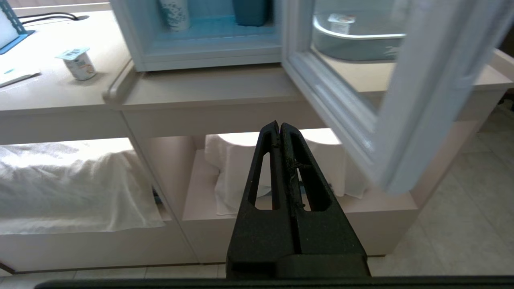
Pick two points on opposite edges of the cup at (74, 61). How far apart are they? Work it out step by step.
Actual size ≈ 7.5 cm
Opposite edges: (71, 48), (80, 80)
Size in pixels = √((80 - 71)² + (80 - 48)²) = 33 px
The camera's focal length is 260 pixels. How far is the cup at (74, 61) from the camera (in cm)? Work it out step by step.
Depth = focal length · actual size / size in pixels = 260 · 7.5 / 33 = 59.1 cm
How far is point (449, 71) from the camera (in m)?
0.216
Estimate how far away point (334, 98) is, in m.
0.415
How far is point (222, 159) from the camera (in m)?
0.885
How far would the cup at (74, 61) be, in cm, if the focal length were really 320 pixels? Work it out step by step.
Depth = focal length · actual size / size in pixels = 320 · 7.5 / 33 = 72.7 cm
